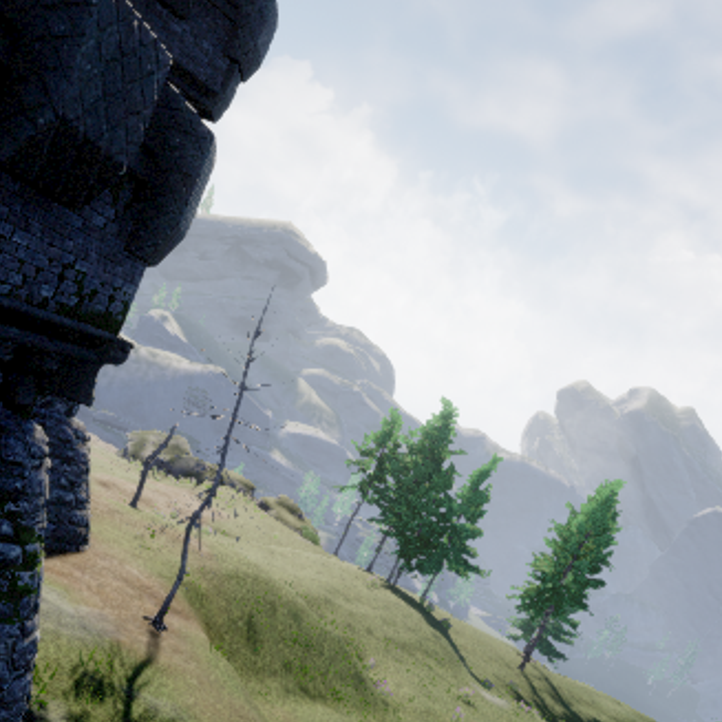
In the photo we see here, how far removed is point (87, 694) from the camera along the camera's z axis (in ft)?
38.6

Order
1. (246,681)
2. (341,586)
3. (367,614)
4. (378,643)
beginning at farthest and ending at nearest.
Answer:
(341,586), (367,614), (378,643), (246,681)

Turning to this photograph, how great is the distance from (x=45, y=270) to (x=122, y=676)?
888 cm

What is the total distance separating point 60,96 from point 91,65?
1.42 ft

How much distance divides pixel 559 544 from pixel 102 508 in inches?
1244

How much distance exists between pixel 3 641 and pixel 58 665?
3.67 meters

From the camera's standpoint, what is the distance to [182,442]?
7445 cm

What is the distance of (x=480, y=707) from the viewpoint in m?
28.8

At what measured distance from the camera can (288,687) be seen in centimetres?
1995

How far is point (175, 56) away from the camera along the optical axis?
1850 cm

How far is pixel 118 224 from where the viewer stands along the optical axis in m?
9.22

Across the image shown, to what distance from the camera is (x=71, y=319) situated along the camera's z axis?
8.95 meters

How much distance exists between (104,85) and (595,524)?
4366 centimetres

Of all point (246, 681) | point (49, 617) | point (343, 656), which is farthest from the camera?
point (343, 656)

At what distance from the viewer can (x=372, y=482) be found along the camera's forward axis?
178 ft

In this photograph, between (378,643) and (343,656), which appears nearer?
(343,656)

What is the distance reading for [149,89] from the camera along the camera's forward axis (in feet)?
25.2

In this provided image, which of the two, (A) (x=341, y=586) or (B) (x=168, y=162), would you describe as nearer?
(B) (x=168, y=162)

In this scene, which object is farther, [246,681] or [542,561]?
[542,561]

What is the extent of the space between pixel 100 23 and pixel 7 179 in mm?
1776

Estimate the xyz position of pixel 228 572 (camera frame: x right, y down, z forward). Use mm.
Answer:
(-4522, 7280, 22978)

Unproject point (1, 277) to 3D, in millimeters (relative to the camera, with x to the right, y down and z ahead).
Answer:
(-3971, -917, 7483)

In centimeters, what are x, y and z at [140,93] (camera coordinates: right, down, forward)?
(-234, -272, 757)
